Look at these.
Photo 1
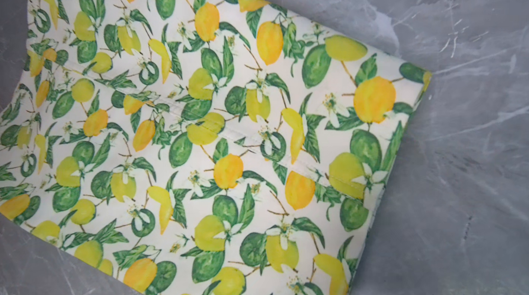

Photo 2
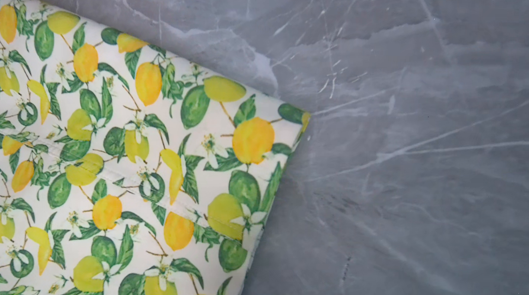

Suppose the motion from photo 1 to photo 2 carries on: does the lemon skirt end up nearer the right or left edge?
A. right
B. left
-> B
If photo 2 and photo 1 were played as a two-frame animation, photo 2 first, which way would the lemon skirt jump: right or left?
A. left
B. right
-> B
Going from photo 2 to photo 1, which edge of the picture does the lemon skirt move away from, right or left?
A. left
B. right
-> A
